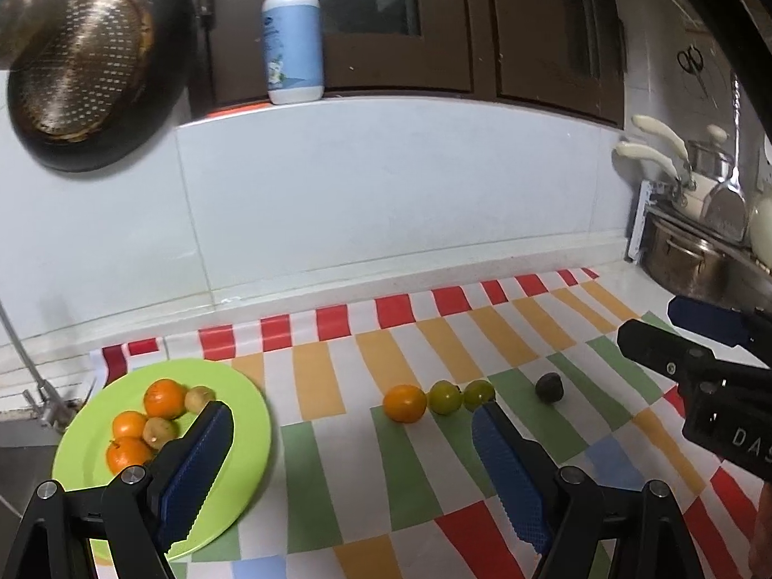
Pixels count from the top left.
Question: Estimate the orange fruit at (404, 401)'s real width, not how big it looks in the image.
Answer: Maybe 3.6 cm.

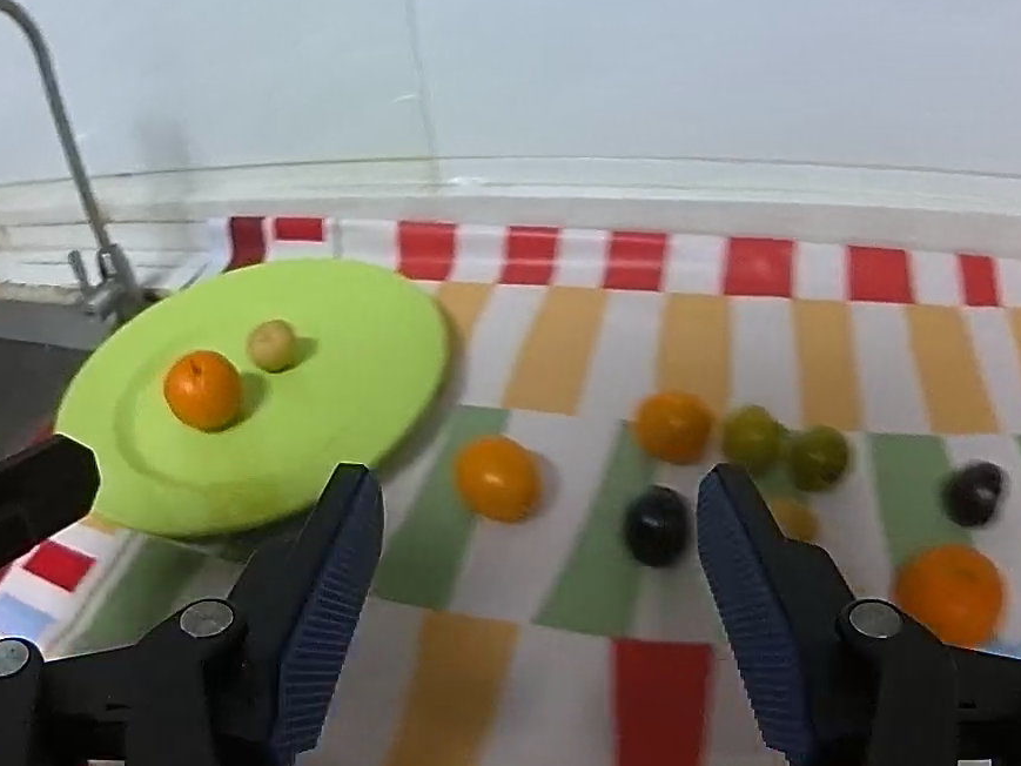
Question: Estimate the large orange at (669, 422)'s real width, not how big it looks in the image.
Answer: Maybe 3.2 cm.

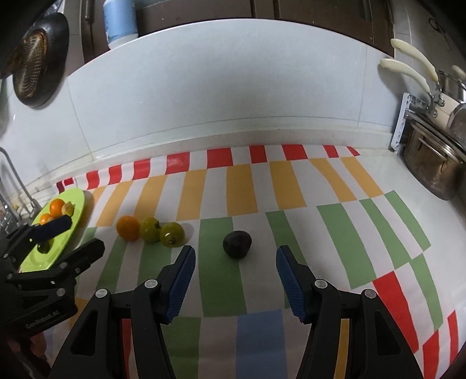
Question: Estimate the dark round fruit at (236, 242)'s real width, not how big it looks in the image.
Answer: Maybe 2.6 cm.

